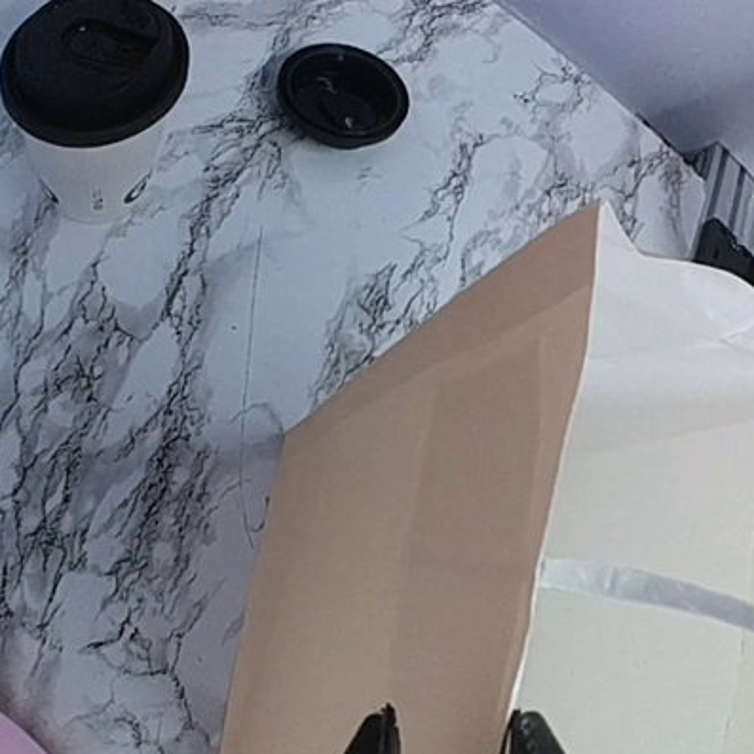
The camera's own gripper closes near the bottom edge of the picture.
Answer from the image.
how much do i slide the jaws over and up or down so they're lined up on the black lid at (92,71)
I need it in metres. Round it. left: 0.15m / up: 0.13m
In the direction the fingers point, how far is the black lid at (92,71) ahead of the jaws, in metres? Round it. 0.19m
